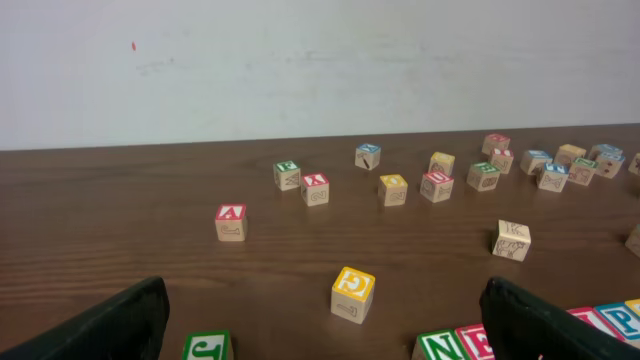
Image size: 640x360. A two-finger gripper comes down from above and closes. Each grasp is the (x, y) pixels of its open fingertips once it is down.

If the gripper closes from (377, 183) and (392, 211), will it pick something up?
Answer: Yes

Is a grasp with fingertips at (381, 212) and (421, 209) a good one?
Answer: No

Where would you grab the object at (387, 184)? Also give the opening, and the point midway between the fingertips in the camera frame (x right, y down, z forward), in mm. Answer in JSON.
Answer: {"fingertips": [[372, 198], [408, 194]], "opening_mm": 52, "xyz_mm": [93, 21, 438]}

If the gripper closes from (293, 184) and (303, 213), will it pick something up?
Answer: No

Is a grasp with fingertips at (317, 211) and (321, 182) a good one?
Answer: Yes

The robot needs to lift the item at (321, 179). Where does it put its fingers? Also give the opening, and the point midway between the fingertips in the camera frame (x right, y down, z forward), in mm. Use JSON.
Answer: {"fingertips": [[295, 198], [332, 192]], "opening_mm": 53, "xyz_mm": [-10, 20, 437]}

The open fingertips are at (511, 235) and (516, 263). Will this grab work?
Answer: Yes

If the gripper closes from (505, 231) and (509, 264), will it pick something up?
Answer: Yes

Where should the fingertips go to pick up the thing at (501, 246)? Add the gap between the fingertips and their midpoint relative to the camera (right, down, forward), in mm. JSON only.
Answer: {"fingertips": [[481, 240], [534, 253]], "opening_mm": 53, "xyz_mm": [203, 73, 353]}

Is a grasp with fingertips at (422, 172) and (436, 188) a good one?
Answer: No

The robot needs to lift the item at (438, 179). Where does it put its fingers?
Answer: [[404, 189], [466, 196]]

